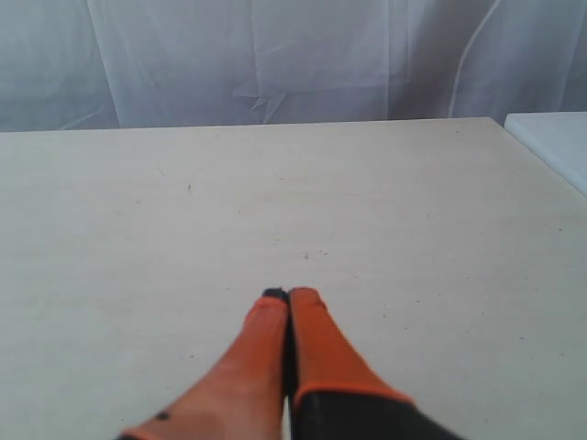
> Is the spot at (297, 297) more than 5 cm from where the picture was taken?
yes
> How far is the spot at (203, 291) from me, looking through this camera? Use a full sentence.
The scene depth at the spot at (203, 291) is 38.0 cm.
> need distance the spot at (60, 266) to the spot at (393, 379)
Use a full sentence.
The direct distance between the spot at (60, 266) and the spot at (393, 379) works out to 30.1 cm.
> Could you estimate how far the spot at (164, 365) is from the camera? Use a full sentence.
The range from the camera to the spot at (164, 365) is 31.9 cm.
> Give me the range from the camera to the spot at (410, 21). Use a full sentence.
Along the camera's viewing axis, the spot at (410, 21) is 67.7 cm out.
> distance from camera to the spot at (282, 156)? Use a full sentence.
The spot at (282, 156) lies at roughly 58.8 cm from the camera.
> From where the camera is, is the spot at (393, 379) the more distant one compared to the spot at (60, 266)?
no
